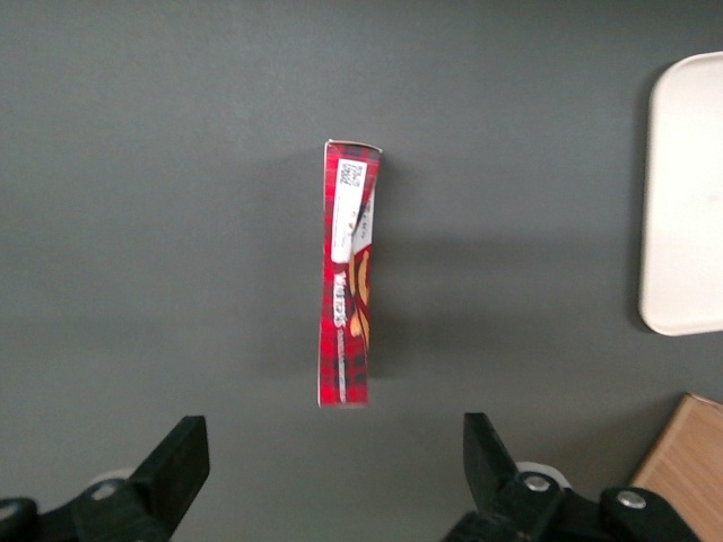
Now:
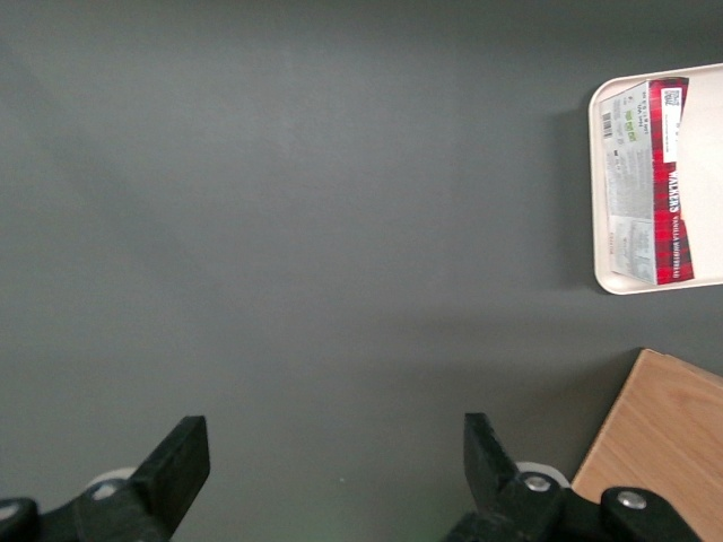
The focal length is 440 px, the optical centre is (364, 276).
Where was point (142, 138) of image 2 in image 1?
[29, 130]
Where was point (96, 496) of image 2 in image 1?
on the gripper
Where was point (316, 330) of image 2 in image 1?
[289, 381]
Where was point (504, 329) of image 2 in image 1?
[524, 375]
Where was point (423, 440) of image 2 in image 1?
[421, 501]
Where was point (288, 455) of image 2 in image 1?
[259, 522]
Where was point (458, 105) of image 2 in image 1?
[478, 89]
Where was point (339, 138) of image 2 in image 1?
[314, 133]
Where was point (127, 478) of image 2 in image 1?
on the gripper
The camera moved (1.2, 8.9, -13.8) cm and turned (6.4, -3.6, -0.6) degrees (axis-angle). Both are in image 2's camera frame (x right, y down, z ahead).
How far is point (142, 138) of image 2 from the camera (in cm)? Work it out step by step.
Match in image 1: (29, 130)
Lens distortion: small
With the camera's turn undone = (29, 130) rotated by (-6.4, 3.6, 0.6) degrees = (81, 185)
Shift in x = 81 − 142 = -61 px
Pixels from centre = 81 − 364 = -283 px
Depth = (focal length × move right − pixels from centre × move ahead) ÷ shift = (440 × 1.2 − (-283) × (-13.8)) ÷ (-61) = (528 − 3905.4) ÷ (-61) = -3377.4 ÷ (-61) = 55.4 cm
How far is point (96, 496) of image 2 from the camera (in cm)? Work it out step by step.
Match in image 1: it moves with the camera, so can't triangulate
Depth ≈ 10.1 cm
